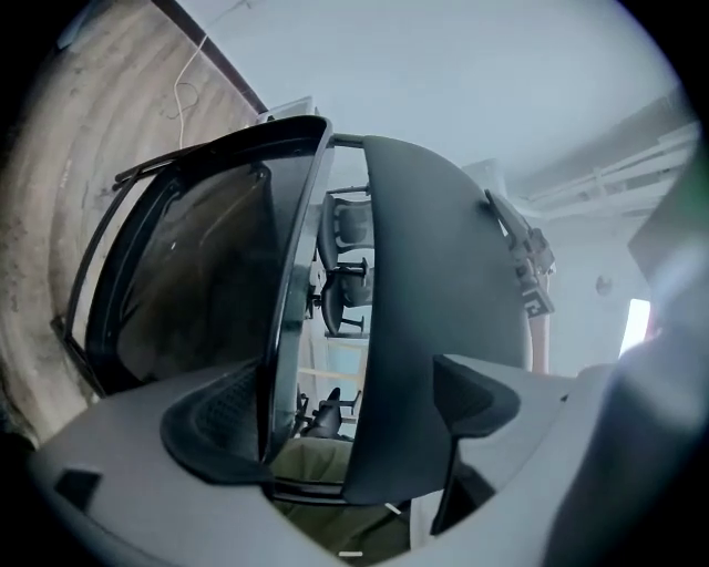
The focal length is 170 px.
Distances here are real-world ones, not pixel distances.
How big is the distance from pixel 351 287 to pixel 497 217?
1585 mm

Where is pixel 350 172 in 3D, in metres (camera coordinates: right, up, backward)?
(-0.015, 0.802, -1.093)

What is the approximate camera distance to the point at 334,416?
3.969 ft

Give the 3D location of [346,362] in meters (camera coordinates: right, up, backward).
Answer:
(-0.104, -1.302, -2.533)

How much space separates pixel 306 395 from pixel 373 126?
2.948 meters

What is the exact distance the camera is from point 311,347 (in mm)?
2130

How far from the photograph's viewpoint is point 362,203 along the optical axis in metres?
1.427

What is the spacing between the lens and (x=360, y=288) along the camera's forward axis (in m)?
1.740

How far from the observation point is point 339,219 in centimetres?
144.9

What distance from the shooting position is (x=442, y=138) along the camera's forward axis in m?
1.057

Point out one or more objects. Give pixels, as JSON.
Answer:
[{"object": "back panel", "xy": [433, 276]}]

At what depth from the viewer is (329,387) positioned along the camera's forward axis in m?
2.406

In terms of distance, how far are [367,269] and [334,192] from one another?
0.630 meters

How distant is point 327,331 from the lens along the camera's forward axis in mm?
2395
